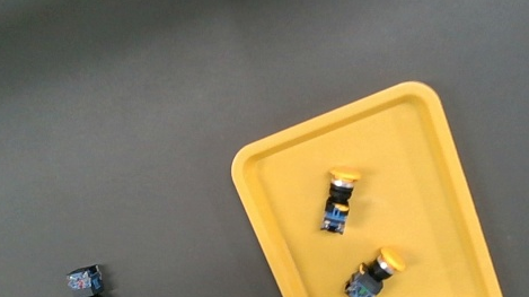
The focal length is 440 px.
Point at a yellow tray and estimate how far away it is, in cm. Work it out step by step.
Pixel: (410, 201)
Edges: (270, 265), (471, 198)
Apparent size = √((471 - 270)² + (265 - 198)²) = 212 px
Physical size ≈ 26.4 cm
Distance from the camera = focal length · physical size / apparent size = 440 · 26.4 / 212 = 54.8 cm
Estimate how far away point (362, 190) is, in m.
0.56
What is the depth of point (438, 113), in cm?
50.1
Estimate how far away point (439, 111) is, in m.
0.50
